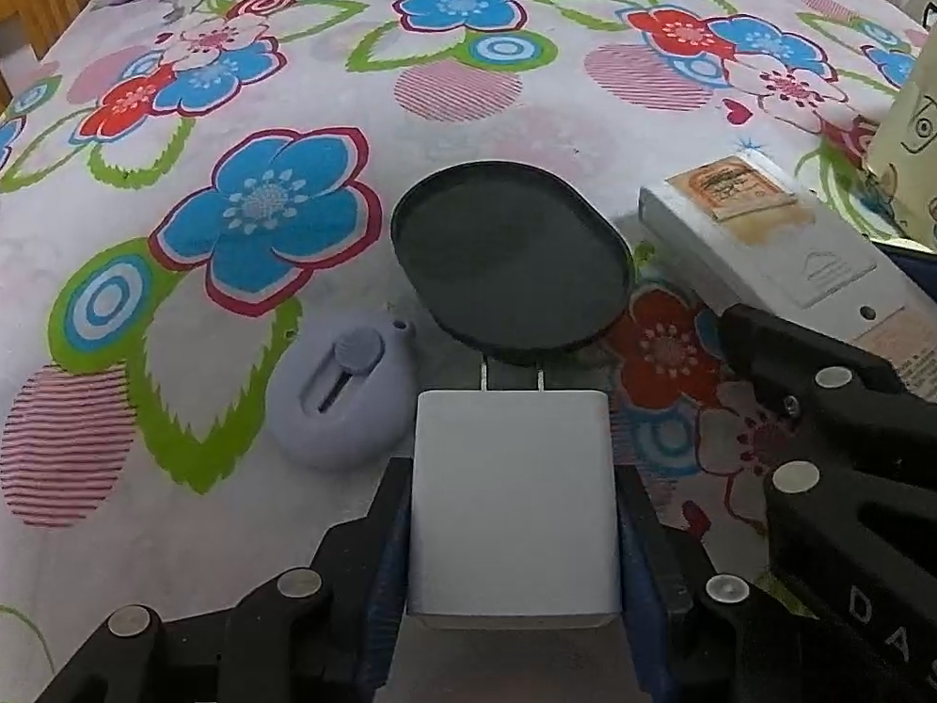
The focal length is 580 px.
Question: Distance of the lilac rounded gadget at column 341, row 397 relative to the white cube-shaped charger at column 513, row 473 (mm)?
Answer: Approximately 50 millimeters

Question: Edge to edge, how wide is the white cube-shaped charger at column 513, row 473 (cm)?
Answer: Approximately 3.7 centimeters

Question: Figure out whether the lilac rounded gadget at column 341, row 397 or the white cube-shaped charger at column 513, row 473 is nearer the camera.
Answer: The white cube-shaped charger

